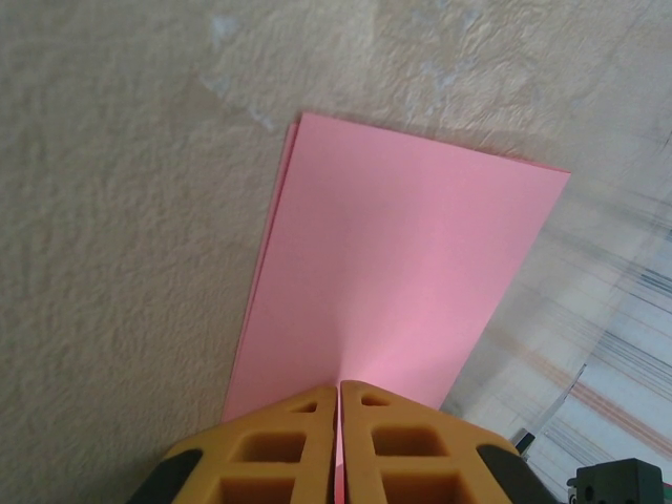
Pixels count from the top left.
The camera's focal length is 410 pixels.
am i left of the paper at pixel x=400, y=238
Yes
